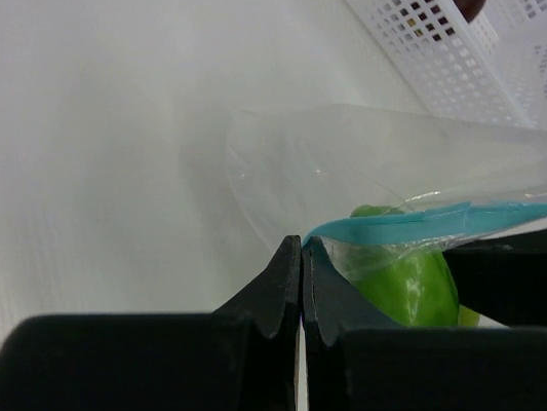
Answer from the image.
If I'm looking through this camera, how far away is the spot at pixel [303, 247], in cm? 13.1
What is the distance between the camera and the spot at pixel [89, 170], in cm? 24.7
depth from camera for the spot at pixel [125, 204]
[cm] 25.5
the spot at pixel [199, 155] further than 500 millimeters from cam no
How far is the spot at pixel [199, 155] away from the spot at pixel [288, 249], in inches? 6.7
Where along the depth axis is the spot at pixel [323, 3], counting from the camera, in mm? 355
